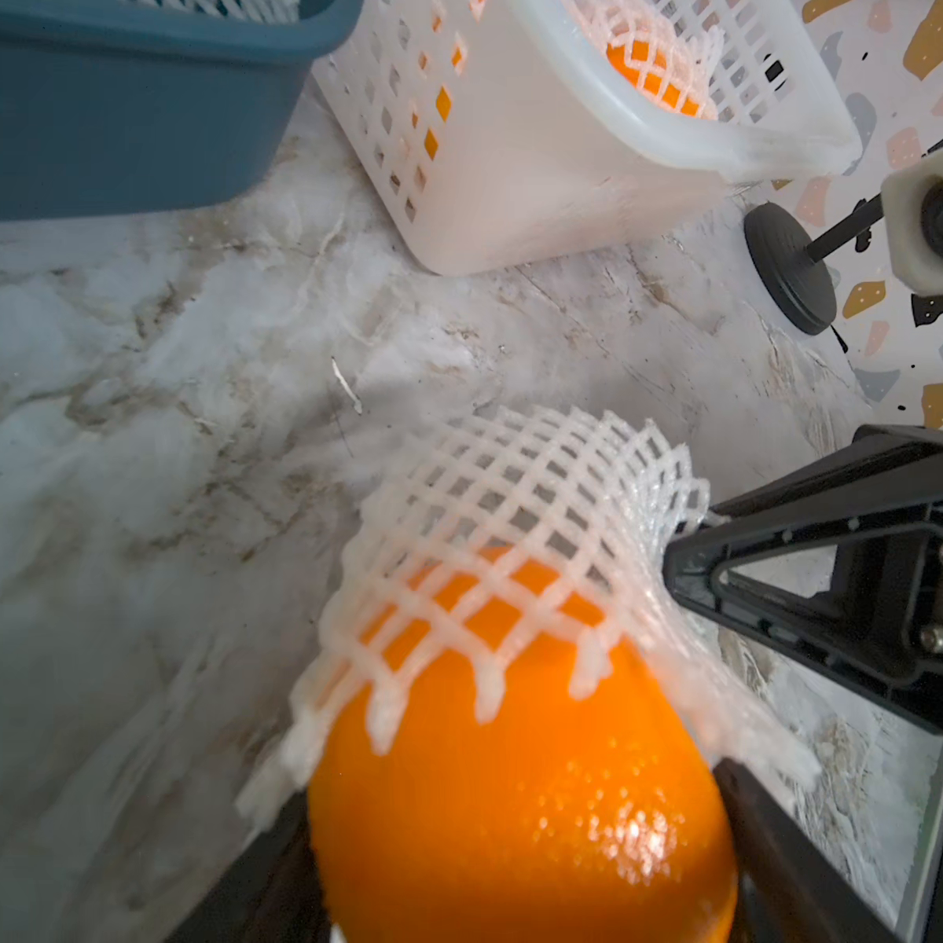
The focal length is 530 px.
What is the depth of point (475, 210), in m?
0.17
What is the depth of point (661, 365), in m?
0.29
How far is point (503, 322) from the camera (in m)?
0.22
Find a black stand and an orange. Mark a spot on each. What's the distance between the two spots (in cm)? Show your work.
Black stand: pixel (785, 257), depth ~ 42.3 cm
Orange: pixel (544, 823), depth ~ 6.7 cm
Difference across the image ~ 29.8 cm
Depth difference = 42.3 - 6.7 = 35.6 cm
Total distance = sqrt(difference across the image**2 + depth difference**2) = sqrt(29.8**2 + 35.6**2) = 46.4 cm
